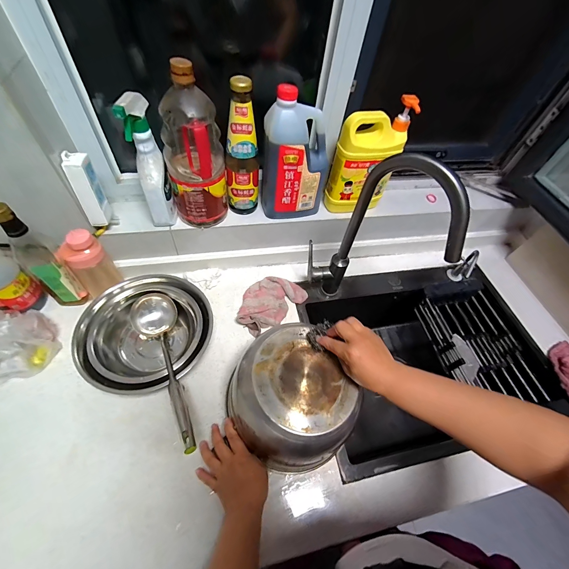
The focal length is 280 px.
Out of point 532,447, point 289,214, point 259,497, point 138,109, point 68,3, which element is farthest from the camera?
point 68,3

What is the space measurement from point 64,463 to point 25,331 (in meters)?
0.25

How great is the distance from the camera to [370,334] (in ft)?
1.42

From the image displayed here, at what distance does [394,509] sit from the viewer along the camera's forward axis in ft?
1.64

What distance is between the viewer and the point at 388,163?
43.9cm

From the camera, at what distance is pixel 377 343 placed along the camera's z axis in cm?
42.6

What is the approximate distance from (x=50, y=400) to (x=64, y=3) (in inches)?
73.98

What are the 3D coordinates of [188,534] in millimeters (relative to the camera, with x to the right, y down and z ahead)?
(-150, 389, 437)

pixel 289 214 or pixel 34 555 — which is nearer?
pixel 34 555

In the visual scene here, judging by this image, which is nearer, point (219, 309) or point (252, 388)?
point (252, 388)

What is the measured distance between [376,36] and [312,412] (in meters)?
0.70

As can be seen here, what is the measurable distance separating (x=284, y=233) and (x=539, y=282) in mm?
832

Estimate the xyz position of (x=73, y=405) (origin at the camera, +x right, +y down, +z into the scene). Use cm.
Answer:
(-40.0, 22.9, 53.3)

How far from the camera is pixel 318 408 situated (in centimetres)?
42.6

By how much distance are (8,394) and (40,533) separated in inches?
9.63

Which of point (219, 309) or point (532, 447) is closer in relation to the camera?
point (532, 447)

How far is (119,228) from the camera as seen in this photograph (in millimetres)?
623

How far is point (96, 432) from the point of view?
0.52m

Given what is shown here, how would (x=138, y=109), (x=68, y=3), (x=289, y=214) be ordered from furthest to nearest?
1. (x=68, y=3)
2. (x=289, y=214)
3. (x=138, y=109)

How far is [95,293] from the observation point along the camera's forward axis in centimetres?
60.6

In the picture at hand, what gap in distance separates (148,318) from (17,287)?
0.822 feet

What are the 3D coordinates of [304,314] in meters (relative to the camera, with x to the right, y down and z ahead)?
(0.050, 0.073, 0.696)

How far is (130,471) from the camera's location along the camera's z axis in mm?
488
